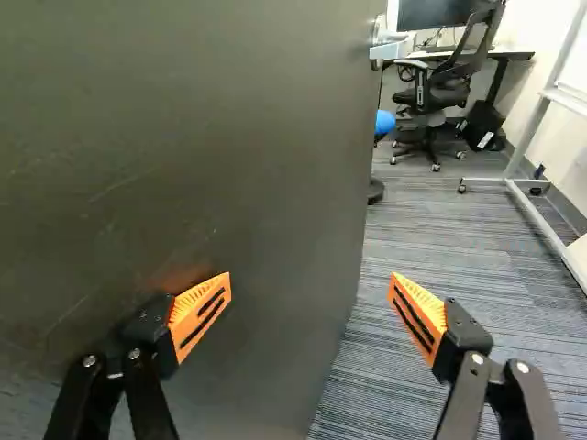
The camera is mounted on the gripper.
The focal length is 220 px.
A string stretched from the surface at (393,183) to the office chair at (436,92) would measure 0.72 meters.
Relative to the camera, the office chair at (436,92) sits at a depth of 1.61 meters.
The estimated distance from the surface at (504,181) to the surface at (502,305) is 0.98 meters.
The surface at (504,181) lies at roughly 1.49 meters from the camera.
